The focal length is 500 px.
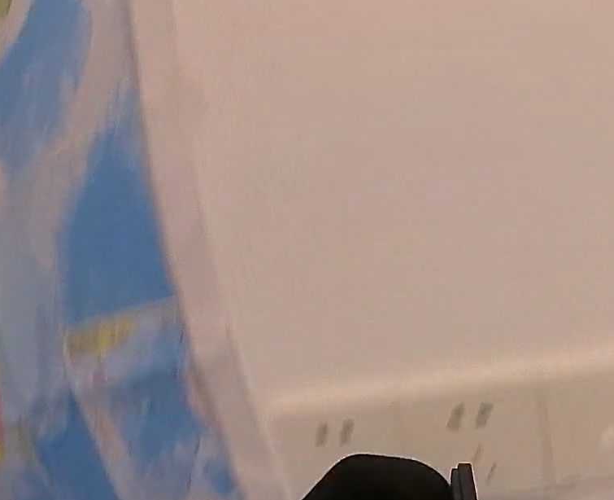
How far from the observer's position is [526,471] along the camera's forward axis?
261 mm

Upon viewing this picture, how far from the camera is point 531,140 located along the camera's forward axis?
241mm

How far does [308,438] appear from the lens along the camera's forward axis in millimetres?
310

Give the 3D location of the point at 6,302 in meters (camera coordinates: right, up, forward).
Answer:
(-0.275, -0.030, 0.395)

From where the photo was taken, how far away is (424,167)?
26.2cm

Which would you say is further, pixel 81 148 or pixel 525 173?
pixel 81 148

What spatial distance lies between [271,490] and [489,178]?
254 millimetres

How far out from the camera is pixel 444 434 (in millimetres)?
276

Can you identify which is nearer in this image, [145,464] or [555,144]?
[555,144]

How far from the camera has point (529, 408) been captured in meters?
0.26

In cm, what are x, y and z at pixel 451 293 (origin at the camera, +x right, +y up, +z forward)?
(7.9, -2.3, 26.6)

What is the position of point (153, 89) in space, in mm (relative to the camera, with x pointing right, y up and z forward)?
(-105, 109, 313)

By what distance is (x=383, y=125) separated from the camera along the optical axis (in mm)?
267

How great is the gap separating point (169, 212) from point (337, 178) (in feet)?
0.37

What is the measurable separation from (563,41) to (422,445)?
250 mm

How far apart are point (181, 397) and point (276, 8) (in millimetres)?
262

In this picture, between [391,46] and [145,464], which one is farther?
[145,464]

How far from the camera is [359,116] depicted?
0.27 m

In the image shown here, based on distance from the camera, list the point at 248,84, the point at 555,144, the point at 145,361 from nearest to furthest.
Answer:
the point at 555,144
the point at 248,84
the point at 145,361

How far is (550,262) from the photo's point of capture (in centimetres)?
24.5

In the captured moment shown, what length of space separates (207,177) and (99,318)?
14.0 cm

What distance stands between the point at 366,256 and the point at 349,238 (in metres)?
0.01

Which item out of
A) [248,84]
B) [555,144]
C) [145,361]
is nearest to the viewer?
[555,144]
